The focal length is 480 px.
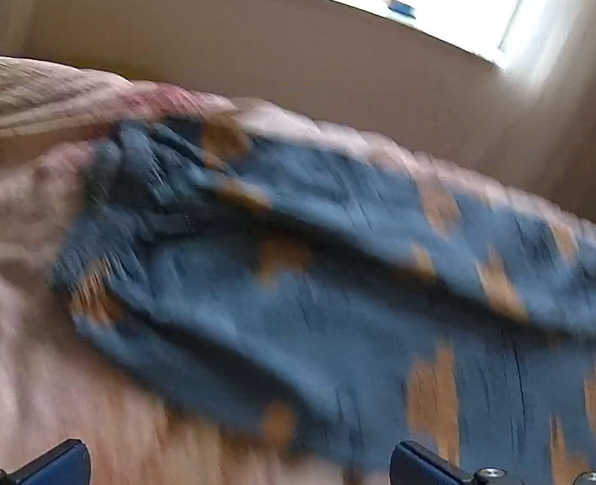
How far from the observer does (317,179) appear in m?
0.440

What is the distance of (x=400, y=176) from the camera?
0.491 m

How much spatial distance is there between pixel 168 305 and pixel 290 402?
3.95 inches

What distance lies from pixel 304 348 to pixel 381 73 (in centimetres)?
150.6

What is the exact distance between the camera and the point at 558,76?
1.324m

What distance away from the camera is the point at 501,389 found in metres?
0.327

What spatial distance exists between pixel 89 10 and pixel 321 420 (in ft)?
5.814

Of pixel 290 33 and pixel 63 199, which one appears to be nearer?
pixel 63 199

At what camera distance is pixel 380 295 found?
0.360 metres

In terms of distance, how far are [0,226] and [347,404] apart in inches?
10.75

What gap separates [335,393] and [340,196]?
8.06 inches

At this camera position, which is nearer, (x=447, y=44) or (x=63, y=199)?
(x=63, y=199)

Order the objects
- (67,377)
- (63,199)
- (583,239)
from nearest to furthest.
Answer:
(67,377) → (63,199) → (583,239)

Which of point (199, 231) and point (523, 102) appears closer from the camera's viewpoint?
point (199, 231)

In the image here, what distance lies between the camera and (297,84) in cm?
168.4

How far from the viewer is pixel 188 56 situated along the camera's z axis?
1639mm

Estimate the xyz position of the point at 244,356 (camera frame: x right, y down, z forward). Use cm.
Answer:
(-3.1, 6.7, 27.7)

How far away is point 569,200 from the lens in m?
1.569

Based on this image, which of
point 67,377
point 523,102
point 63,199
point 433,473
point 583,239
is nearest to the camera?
point 433,473

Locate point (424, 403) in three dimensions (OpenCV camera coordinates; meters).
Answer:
(0.087, 0.104, 0.298)

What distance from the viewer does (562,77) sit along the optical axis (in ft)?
4.342

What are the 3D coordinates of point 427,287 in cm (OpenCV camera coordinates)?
(10.5, 3.4, 37.6)
